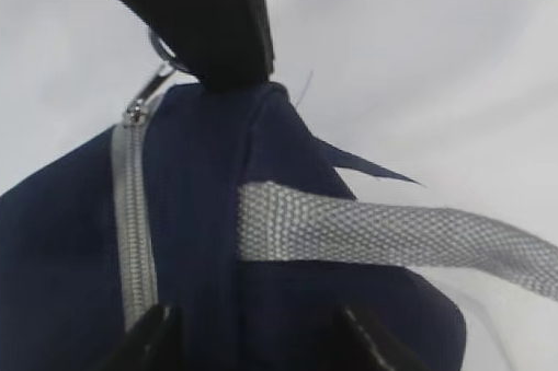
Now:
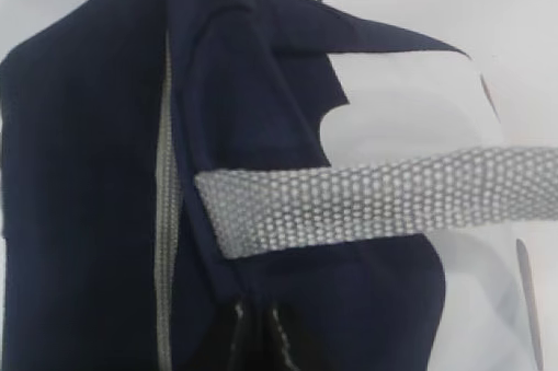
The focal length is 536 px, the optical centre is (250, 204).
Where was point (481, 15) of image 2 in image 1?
[434, 189]
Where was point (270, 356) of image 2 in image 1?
on the gripper
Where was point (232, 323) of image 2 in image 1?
on the gripper
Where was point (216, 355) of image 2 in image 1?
on the gripper
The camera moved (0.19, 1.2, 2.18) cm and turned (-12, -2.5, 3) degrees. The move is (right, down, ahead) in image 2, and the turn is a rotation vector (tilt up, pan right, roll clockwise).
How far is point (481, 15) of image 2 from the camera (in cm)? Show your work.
In image 1: (434, 189)
Lens distortion: small
With the camera's turn undone = (434, 189) rotated by (12, 2.5, -3) degrees = (463, 62)
Shift in y = 62 - 15 = 47 px
Pixels from centre = 62 - 204 = -142 px
Depth = (focal length * move down - pixels from centre * move ahead) / shift = (536 * 1.2 - (-142) * 2.18) / 47 = (643.2 - (-309.56)) / 47 = 952.76 / 47 = 20.3 cm
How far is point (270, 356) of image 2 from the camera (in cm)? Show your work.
In image 1: it moves with the camera, so can't triangulate
Depth ~ 9.4 cm
